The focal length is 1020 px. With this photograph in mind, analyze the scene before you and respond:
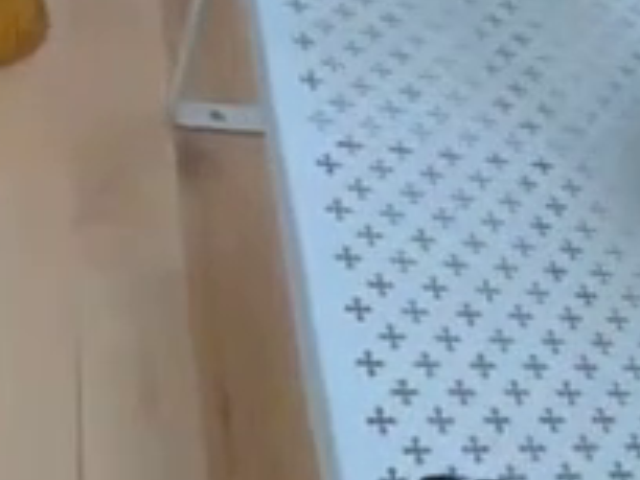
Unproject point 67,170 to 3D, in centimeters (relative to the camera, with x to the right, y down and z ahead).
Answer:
(-10.4, -2.8, 43.5)

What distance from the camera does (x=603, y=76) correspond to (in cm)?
35.0

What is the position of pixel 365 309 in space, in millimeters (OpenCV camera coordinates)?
(12, 18, 260)

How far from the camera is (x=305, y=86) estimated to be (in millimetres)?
303

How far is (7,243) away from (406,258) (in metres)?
0.195

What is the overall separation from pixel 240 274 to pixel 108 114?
9.7 cm

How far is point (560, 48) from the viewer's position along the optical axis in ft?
1.155

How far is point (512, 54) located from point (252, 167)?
0.159m

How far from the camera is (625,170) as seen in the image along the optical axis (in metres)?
0.324

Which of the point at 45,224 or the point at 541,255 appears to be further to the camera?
the point at 45,224

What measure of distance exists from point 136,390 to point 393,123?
0.489 feet

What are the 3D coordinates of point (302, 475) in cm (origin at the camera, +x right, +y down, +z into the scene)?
(-0.6, 8.9, 37.9)

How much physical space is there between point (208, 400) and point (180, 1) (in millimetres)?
223

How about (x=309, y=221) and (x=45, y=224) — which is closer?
(x=309, y=221)

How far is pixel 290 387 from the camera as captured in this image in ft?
1.315

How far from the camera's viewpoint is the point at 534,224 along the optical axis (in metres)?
0.297

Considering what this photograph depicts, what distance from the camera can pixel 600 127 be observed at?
1.092 feet

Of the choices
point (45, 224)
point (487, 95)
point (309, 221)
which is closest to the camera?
point (309, 221)

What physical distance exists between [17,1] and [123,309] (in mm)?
147

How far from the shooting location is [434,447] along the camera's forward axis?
24.0 cm

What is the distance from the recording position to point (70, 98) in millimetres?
460

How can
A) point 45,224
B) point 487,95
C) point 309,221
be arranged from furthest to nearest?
point 45,224 > point 487,95 > point 309,221
